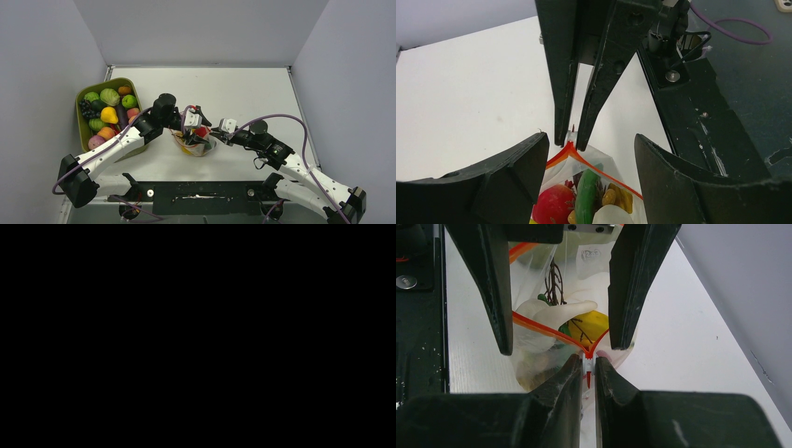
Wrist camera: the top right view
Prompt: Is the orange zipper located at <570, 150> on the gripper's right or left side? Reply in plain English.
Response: Relative to the gripper, the orange zipper located at <570, 150> is on the left.

